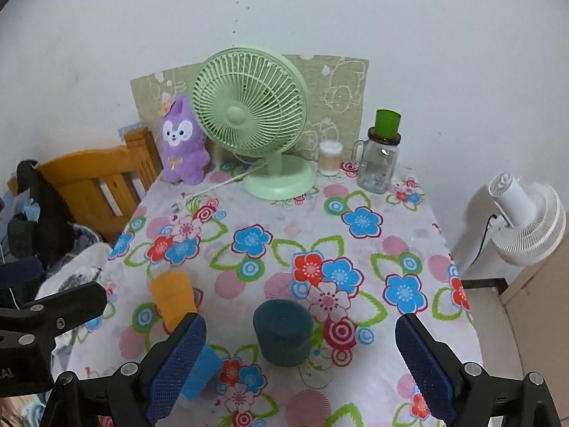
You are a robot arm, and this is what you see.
How far is the green lid from where the picture was taken (cm)? Digits only.
43.7

I'm wondering whether the dark teal cup is less wide than 3 centimeters. True or false?
false

Give me the depth of the green desk fan. Report lengths in cm. Digits only.
32.7

Checking: how far is the green lid near column 388, row 121 from the dark teal cup near column 282, row 324 (cm)? Digits only.
42.2

What is the depth value of the purple plush toy (cm)? Digits only.
53.4

